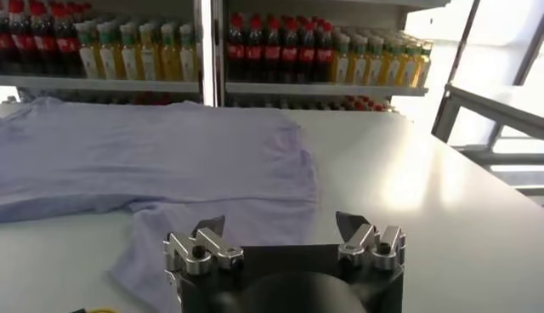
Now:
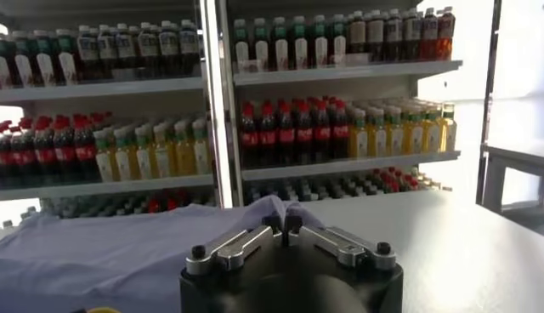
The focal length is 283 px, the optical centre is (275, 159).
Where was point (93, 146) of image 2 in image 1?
[76, 39]
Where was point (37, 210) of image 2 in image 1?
[18, 100]
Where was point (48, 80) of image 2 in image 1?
out of view
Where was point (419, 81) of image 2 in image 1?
[409, 14]
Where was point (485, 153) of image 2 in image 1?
[448, 92]
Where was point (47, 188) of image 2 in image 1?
[29, 77]
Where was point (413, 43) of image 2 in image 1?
out of view
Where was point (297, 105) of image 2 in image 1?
[286, 23]
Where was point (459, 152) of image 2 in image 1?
[427, 89]
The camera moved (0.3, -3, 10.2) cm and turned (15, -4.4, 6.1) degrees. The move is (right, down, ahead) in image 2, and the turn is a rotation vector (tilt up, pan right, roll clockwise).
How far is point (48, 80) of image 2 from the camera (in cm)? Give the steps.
Same point in image 1: out of view, so can't triangulate
Depth: about 100.2 cm
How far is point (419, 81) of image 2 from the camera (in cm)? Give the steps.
Same point in image 1: (409, 14)
Lens distortion: small
With the camera's turn undone = (409, 14) rotated by (-15, 4.4, -6.1) degrees = (410, 82)
Shift in x = 410 - 419 = -9 px, too small to triangulate
Depth: about 139.0 cm
